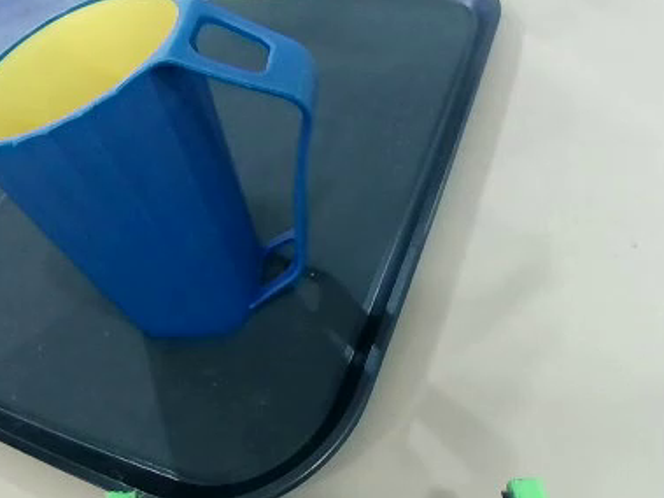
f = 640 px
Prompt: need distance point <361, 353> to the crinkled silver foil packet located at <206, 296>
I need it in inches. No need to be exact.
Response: Not in this picture

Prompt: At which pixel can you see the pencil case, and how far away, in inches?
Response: Not in the image

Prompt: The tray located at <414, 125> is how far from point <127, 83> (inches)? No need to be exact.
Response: Approximately 7 inches

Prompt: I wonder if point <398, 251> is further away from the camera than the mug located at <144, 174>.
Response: Yep

